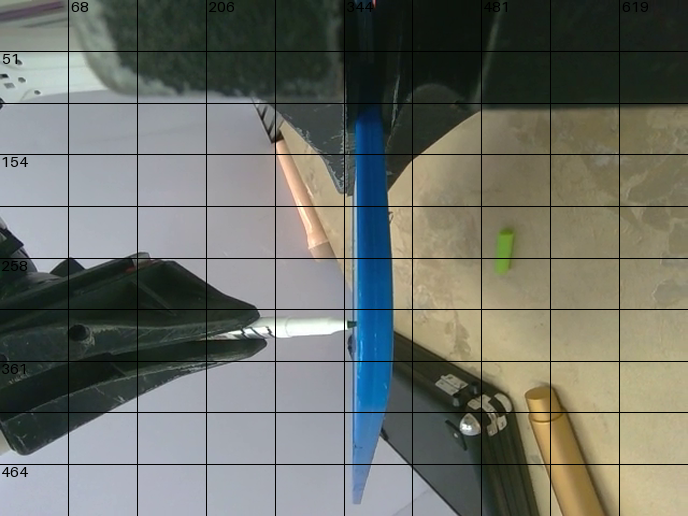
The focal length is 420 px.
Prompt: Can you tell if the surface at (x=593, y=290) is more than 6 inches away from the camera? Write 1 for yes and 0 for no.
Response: 1

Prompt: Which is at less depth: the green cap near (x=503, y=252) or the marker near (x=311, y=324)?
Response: It looks like the marker is nearer.

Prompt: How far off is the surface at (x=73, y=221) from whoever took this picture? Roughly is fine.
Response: Looks like 26 inches.

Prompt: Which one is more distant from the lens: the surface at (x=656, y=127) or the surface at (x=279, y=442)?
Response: Looks like the surface at (x=279, y=442).

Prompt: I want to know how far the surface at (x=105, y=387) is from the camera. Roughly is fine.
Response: Depth: 8 inches.

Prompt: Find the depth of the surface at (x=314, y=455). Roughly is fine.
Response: 30 inches.

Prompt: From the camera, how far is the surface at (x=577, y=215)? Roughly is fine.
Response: It's 11 inches away.

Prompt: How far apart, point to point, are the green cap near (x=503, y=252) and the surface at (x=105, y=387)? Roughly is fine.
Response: Straight line: 12 inches.

